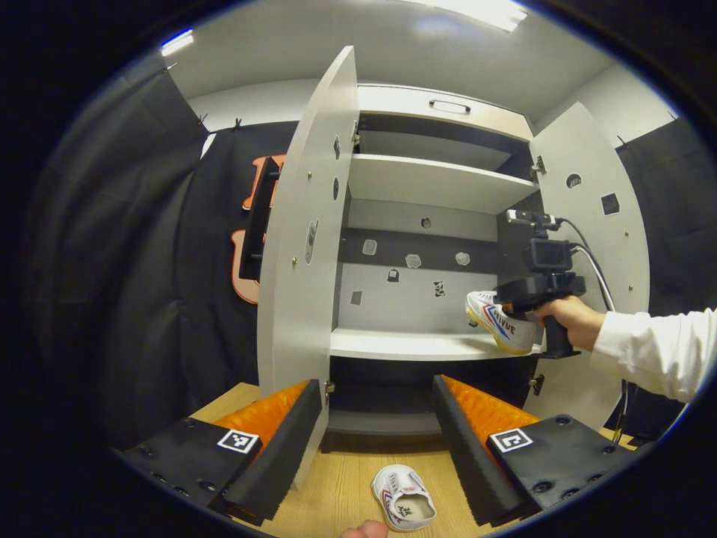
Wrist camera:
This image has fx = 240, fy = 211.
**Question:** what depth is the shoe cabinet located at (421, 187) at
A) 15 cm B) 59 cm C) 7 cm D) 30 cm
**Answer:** B) 59 cm

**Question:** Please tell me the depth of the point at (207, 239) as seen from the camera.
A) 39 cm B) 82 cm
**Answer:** B) 82 cm

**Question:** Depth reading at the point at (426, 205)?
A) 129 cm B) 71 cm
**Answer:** B) 71 cm

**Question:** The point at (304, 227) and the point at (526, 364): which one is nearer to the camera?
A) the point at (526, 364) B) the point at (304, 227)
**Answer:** B) the point at (304, 227)

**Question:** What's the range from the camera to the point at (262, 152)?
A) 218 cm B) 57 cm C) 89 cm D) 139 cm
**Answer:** C) 89 cm

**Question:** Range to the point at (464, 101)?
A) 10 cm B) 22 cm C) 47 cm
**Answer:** C) 47 cm

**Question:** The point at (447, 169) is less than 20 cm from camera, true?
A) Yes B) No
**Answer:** B) No

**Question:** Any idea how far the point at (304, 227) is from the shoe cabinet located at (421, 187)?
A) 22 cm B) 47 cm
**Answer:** B) 47 cm

